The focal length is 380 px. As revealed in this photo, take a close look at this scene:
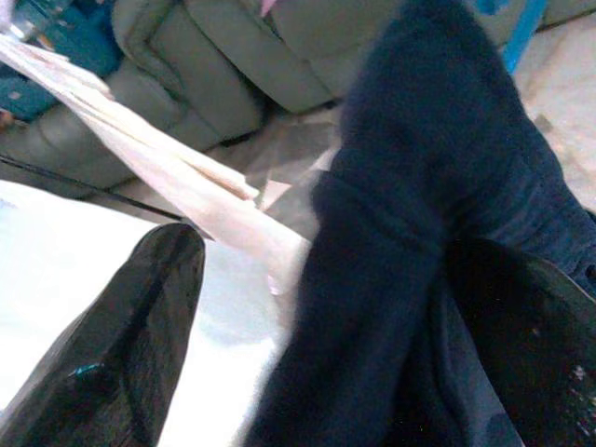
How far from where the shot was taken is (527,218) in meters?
0.105

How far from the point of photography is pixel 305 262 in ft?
0.239

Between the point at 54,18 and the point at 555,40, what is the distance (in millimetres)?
1250

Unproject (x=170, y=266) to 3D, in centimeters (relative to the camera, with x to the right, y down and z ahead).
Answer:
(-2.6, 0.8, 7.3)

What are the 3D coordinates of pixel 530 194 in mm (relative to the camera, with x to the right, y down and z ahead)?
(64, -8, 103)

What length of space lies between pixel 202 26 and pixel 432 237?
1.024 meters

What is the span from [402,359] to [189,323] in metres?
0.051

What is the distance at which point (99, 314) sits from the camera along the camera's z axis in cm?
6.1

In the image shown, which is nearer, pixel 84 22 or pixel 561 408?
pixel 561 408

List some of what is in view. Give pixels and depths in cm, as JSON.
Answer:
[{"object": "navy cloth", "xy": [419, 233], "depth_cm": 8.3}]

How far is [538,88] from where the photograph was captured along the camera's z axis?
0.891m

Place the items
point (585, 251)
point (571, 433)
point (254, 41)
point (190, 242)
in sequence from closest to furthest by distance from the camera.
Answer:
point (571, 433), point (190, 242), point (585, 251), point (254, 41)

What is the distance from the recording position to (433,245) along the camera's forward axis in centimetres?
8.5

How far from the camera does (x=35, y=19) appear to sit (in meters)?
0.922

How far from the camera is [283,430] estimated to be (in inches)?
2.61

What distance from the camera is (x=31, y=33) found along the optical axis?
0.951 m

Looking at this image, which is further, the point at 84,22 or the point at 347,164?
the point at 84,22

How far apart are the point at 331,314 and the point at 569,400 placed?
41 millimetres
